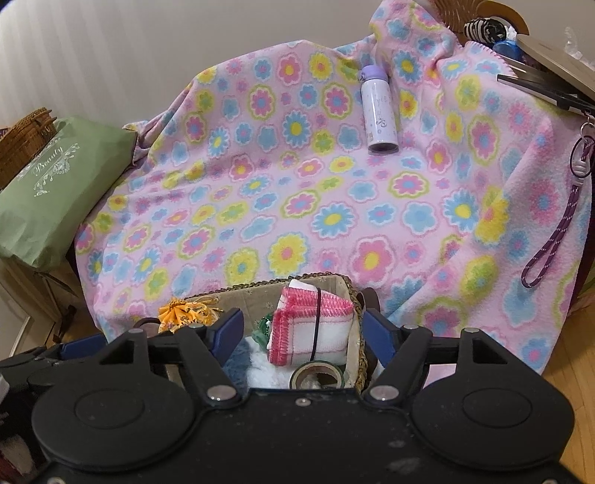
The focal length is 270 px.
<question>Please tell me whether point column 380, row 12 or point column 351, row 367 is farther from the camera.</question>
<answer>point column 380, row 12</answer>
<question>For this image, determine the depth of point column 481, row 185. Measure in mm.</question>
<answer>301</answer>
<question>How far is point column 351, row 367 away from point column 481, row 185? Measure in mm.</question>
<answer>274</answer>
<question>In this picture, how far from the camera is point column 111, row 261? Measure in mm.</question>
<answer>469</answer>
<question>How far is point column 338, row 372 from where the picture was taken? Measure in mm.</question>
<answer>238</answer>
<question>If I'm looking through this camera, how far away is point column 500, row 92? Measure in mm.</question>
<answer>234</answer>
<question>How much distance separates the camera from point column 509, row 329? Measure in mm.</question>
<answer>244</answer>
